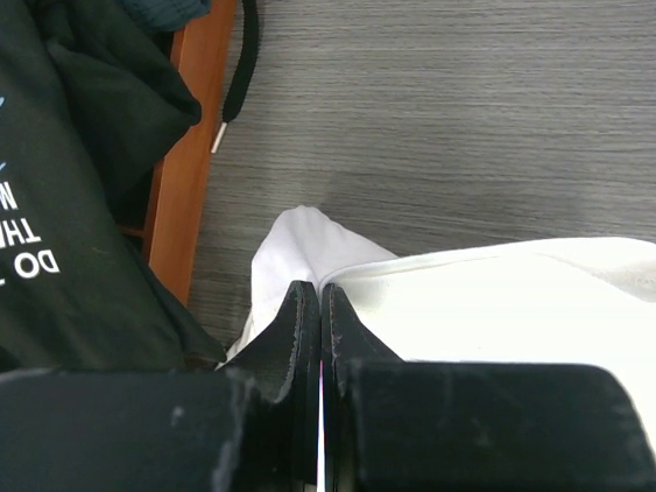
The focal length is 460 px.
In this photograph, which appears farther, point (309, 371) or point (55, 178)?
point (55, 178)

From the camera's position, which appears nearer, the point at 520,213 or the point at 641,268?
the point at 641,268

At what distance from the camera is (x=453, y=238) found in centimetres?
25.8

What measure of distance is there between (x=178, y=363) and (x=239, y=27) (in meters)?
0.200

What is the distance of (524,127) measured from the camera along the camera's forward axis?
0.246 meters

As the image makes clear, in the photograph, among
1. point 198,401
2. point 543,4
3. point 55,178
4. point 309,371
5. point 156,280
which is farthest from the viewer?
point 543,4

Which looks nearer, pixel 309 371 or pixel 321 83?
pixel 309 371

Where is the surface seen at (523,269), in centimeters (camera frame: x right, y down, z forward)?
(8.6, 1.0, 20.0)

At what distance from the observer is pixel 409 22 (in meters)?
0.257

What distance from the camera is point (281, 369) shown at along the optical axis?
8.0 centimetres

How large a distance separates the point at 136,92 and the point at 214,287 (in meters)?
0.133

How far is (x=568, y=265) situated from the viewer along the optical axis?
19.9cm

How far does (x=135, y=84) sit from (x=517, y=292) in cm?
19.2

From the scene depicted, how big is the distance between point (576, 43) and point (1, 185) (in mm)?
287

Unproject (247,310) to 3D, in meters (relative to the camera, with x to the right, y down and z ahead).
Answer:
(-0.051, 0.041, 0.289)

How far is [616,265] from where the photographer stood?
0.657ft

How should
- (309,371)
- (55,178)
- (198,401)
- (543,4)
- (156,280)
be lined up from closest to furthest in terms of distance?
(198,401)
(309,371)
(55,178)
(156,280)
(543,4)

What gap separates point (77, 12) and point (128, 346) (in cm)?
15.1

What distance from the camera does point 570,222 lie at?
0.800ft

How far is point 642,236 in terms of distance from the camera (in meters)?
0.236

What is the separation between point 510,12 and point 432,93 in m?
0.059

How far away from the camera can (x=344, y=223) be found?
273 millimetres

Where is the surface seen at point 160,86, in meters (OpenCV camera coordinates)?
(-0.080, -0.075, 0.215)
